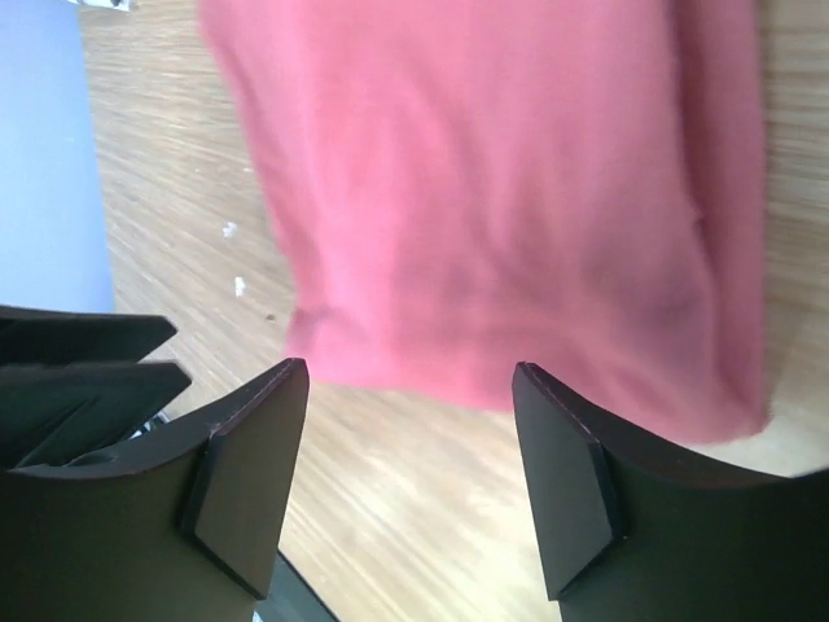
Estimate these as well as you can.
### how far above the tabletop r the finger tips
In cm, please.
The drop is 7.3 centimeters.

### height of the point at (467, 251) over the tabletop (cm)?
Its height is 2.1 centimeters.

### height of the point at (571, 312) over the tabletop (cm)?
Its height is 1.7 centimeters.

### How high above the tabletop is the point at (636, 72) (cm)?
It's 1.7 centimeters up.

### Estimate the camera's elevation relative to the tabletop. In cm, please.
The camera is at 16.9 centimeters.

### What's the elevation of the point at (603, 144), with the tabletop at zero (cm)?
Its height is 1.7 centimeters.

